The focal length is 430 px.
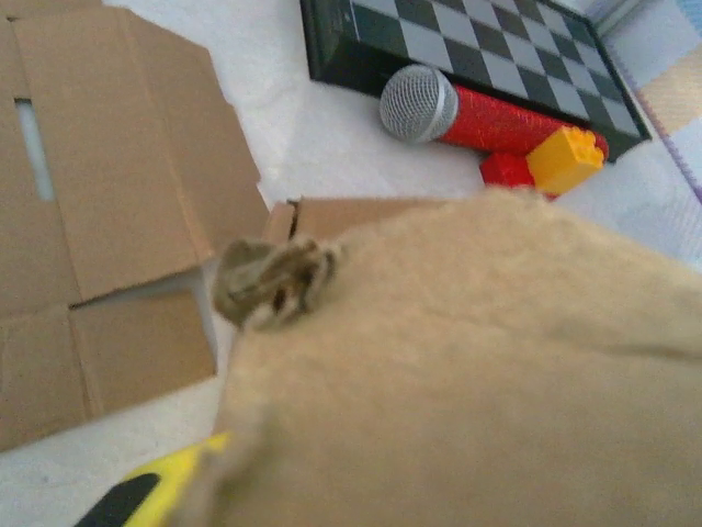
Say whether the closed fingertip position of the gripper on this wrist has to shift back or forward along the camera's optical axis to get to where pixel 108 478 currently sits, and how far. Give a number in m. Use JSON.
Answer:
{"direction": "forward", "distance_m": 0.068}

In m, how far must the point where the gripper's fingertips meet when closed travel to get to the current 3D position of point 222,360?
0.120

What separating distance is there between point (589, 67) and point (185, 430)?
497mm

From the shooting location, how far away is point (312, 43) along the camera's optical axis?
0.311m

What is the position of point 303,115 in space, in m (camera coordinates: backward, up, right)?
(-0.287, 0.099, -0.028)

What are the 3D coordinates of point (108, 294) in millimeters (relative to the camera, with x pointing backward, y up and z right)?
(-186, -13, -103)

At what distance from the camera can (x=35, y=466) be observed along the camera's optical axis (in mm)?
154

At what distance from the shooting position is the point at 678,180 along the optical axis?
52.5 centimetres

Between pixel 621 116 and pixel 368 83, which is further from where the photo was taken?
pixel 621 116

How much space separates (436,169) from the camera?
0.324 m

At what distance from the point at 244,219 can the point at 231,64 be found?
0.385 feet

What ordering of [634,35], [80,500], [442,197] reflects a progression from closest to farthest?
1. [80,500]
2. [442,197]
3. [634,35]

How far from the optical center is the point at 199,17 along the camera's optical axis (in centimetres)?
28.4

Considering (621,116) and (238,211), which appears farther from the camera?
(621,116)

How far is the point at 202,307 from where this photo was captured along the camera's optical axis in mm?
204

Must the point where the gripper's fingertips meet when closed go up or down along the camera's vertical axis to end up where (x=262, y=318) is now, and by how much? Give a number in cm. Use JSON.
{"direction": "up", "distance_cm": 1.9}

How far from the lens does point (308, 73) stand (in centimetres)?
30.8

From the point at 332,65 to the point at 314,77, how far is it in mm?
16

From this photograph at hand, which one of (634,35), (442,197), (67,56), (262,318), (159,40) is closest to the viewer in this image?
(262,318)

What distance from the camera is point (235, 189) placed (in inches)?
9.39

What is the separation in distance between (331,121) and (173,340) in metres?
0.183

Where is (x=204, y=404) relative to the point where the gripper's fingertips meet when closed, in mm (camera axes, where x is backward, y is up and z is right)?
(-94, -25, -62)

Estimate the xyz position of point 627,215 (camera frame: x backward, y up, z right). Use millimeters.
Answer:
(-429, 49, 284)

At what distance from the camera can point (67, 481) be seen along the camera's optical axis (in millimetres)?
156

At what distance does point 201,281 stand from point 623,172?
468 millimetres

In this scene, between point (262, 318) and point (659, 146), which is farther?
point (659, 146)

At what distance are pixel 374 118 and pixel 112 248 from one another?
0.207m
